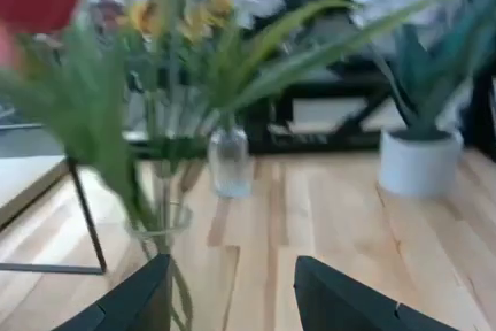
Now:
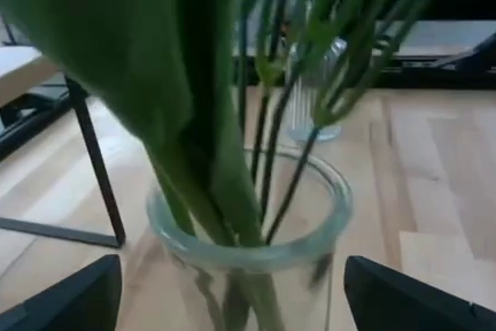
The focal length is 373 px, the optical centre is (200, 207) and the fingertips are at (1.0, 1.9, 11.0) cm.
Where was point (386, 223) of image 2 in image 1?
[270, 243]
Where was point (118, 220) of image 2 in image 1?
[103, 253]
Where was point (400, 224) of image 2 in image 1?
[279, 243]
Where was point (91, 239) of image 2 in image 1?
[83, 271]
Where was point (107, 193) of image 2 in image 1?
[97, 236]
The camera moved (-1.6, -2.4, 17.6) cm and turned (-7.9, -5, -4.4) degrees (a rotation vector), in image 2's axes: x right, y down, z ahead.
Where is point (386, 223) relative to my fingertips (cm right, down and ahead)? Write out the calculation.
In image 1: (270, 243)
Lens distortion: small
With the camera's turn undone = (270, 243) rotated by (7.9, 5, 4.4) degrees = (303, 198)
Parallax in x = 303 - 386 = -83 px
Pixels from centre = 303 - 200 = 103 px
Depth = (focal length * move right - pixels from centre * move ahead) / parallax = (373 * (-1.6) - 103 * 17.6) / (-83) = (-596.8 - 1812.8) / (-83) = -2409.6 / (-83) = 29.0 cm
Right of the camera = (x - centre x) * depth / focal length = (386 - 200) * 29.0 / 373 = 14.5 cm
Down from the camera = (y - centre y) * depth / focal length = (223 - 207) * 29.0 / 373 = 1.2 cm
Offset = (right, down, depth) - fingertips = (14.5, 1.2, 29.0) - (1.0, 1.9, 11.0) = (13.5, -0.7, 18.0) cm
Between the fingers? no
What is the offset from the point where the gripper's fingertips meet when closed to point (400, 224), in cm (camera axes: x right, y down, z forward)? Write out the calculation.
In image 1: (279, 243)
Lens distortion: small
With the camera's turn undone = (279, 243) rotated by (7.9, 5, 4.4) degrees = (312, 199)
Parallax in x = 312 - 400 = -88 px
Pixels from centre = 312 - 200 = 112 px
Depth = (focal length * move right - pixels from centre * move ahead) / parallax = (373 * (-1.6) - 112 * 17.6) / (-88) = (-596.8 - 1971.2) / (-88) = -2568 / (-88) = 29.2 cm
Right of the camera = (x - centre x) * depth / focal length = (400 - 200) * 29.2 / 373 = 15.7 cm
Down from the camera = (y - centre y) * depth / focal length = (224 - 207) * 29.2 / 373 = 1.3 cm
Offset = (right, down, depth) - fingertips = (15.7, 1.3, 29.2) - (1.0, 1.9, 11.0) = (14.7, -0.6, 18.2) cm
Between the fingers? no
